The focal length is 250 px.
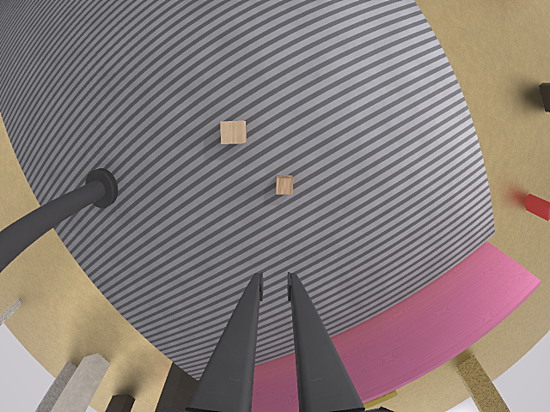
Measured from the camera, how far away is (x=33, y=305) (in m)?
1.470

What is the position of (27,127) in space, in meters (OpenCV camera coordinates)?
(-0.682, -0.217, 0.411)

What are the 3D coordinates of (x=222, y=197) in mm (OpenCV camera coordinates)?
(-104, -16, 479)

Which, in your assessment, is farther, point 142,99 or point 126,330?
point 126,330

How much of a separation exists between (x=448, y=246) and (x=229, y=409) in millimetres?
647

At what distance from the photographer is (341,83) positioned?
1.341 feet

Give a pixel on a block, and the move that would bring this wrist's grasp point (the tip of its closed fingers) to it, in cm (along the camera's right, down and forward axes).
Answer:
[284,184], offset (1.7, -9.0, 27.1)

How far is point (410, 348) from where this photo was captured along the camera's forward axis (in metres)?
0.492

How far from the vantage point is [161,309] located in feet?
1.895

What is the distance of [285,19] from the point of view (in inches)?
14.49

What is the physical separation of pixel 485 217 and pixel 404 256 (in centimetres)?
27.4

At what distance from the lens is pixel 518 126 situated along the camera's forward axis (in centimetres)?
97.0

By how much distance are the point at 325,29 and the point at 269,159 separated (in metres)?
0.277

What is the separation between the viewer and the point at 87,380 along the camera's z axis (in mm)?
1303

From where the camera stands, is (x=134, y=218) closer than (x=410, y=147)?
No

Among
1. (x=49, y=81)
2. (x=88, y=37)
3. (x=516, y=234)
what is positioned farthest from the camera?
(x=516, y=234)

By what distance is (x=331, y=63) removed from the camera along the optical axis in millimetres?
397

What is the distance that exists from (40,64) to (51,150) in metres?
0.246
